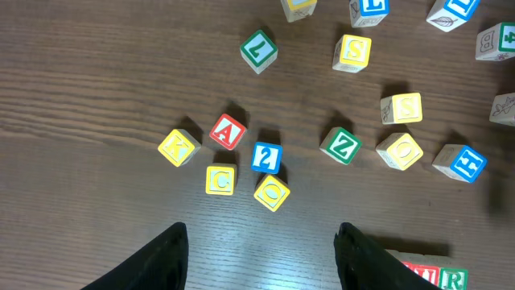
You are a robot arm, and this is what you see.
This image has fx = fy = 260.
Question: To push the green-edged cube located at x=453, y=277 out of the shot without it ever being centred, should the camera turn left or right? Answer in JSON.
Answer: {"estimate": "left"}

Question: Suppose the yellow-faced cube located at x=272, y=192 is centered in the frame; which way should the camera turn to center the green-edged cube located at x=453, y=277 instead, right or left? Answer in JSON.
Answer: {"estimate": "right"}

